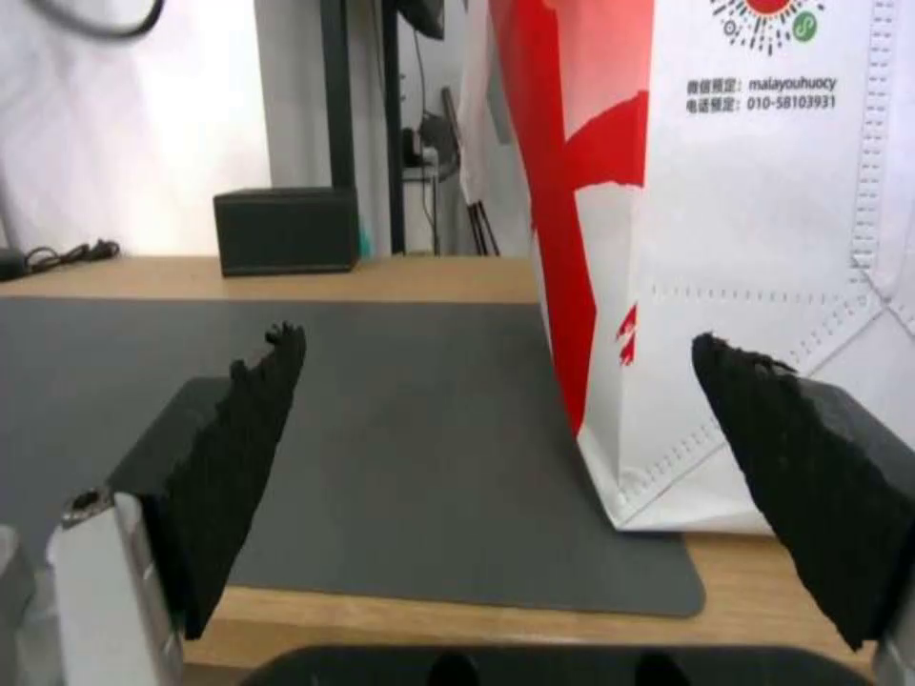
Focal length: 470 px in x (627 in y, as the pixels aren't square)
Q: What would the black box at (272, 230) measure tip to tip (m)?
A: 0.211m end to end.
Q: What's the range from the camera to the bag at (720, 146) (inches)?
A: It's roughly 7.7in from the lens.
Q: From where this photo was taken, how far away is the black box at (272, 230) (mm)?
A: 712mm, roughly.
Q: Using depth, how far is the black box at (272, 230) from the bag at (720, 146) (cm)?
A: I'd say 65.6cm.
